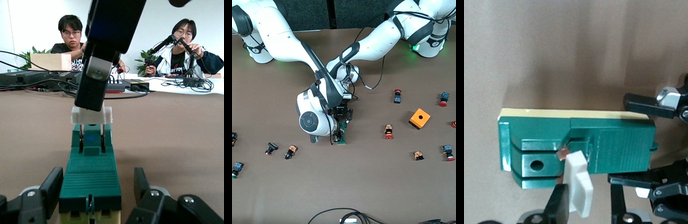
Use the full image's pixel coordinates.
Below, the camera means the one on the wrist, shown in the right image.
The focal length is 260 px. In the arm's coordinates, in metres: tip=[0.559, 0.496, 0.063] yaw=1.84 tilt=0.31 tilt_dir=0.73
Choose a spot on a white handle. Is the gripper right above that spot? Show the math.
White handle: at (578, 182)
Where the gripper would land: (588, 202)
Gap right in the picture ≈ -0.005 m
Gap up in the picture ≈ 0.019 m
Picture right, in the arm's axes = (cos(yaw), sin(yaw)) = (cos(1.84), sin(1.84)) = (-0.266, 0.964)
Picture up, in the arm's axes = (-sin(yaw), cos(yaw)) = (-0.964, -0.266)
Move = gap right × picture right + gap up × picture up = -0.005 × (-0.266, 0.964) + 0.019 × (-0.964, -0.266) = (-0.017, -0.010) m
Goal = tip + move = (0.559, 0.496) + (-0.017, -0.010) = (0.542, 0.486) m
Distance to move = √((-0.017)² + (-0.010)²) = 0.01972 m
Lined up (within 0.02 m)? 0.01972 < 0.02, so yes
